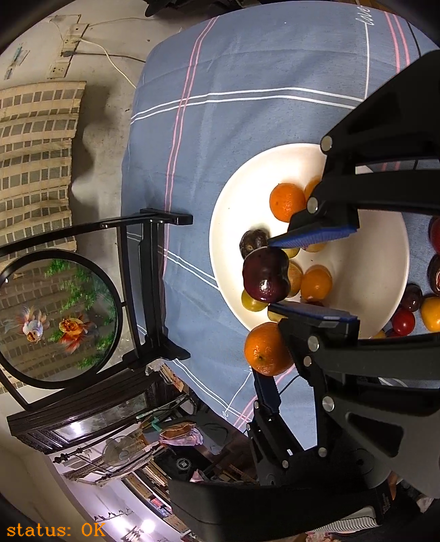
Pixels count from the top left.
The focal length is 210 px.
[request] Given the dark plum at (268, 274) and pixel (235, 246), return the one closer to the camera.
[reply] The dark plum at (268, 274), by the look of it.
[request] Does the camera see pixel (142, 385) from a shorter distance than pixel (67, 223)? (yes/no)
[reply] no
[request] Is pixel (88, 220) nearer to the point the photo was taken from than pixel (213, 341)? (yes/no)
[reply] no
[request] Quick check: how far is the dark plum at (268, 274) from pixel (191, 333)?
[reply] Around 37.4 cm, point to point.
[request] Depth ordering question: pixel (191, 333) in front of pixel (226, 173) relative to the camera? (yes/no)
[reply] no
